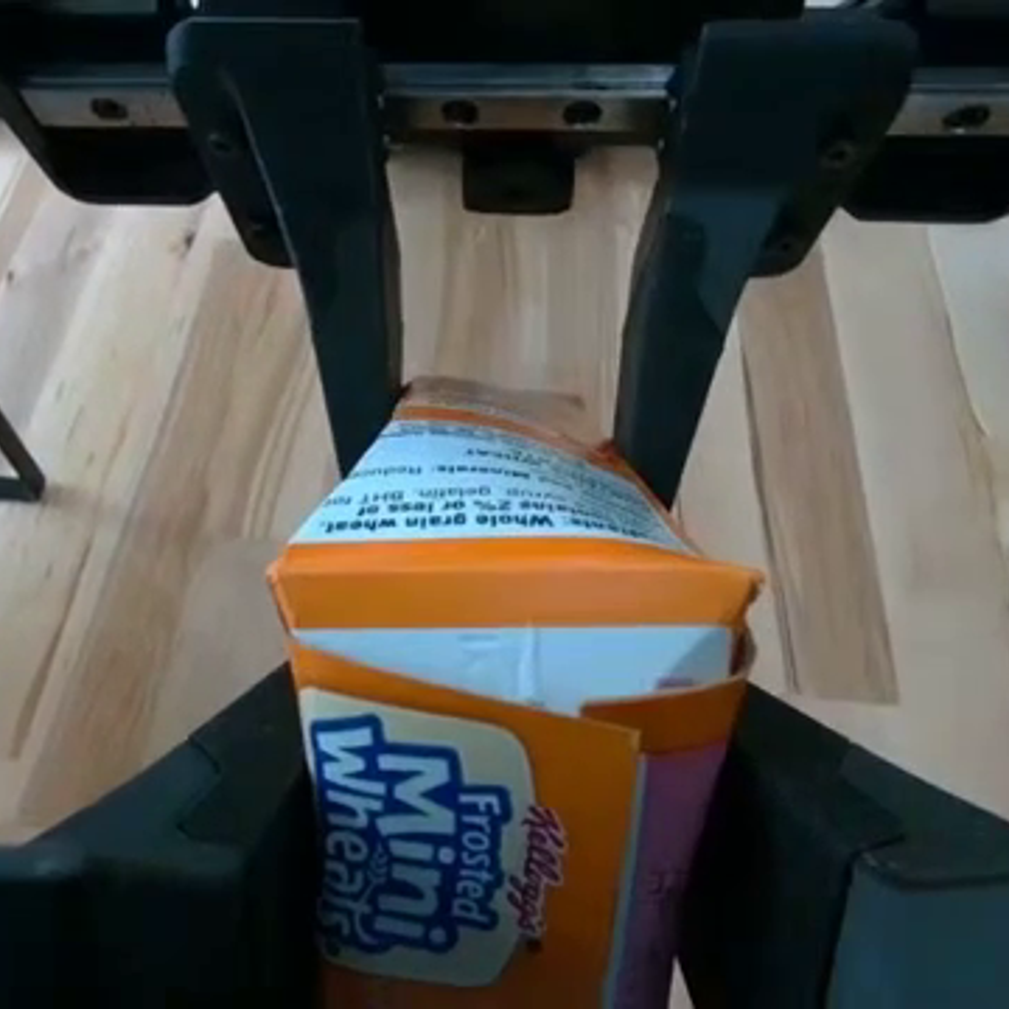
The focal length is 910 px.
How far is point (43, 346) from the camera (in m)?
0.424
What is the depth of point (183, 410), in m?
0.401
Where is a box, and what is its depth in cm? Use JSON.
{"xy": [514, 615], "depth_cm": 6.9}
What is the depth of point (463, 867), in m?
0.073
